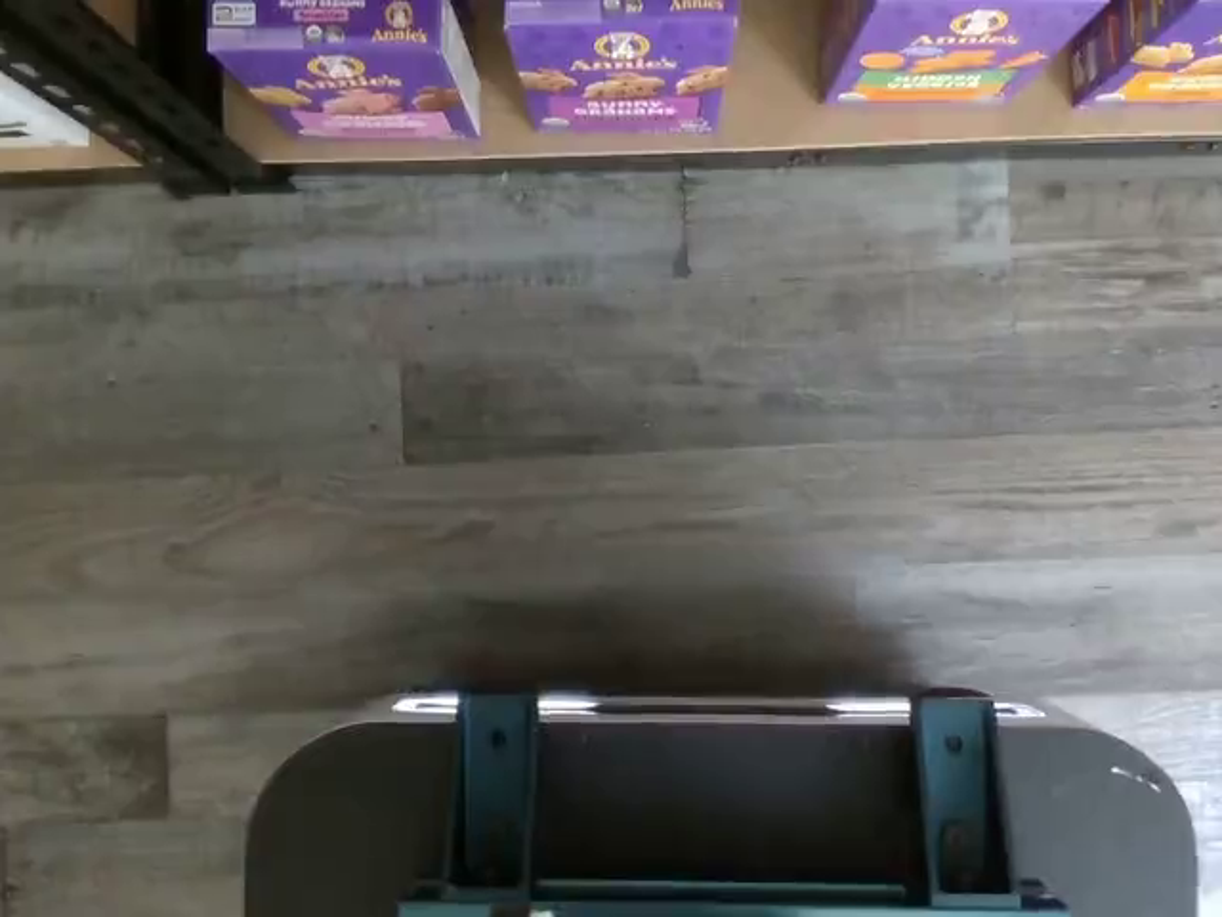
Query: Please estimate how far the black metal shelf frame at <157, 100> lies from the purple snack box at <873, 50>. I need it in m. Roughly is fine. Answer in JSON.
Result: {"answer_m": 0.46}
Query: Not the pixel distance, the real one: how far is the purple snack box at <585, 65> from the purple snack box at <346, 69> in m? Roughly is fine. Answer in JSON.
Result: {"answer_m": 0.15}
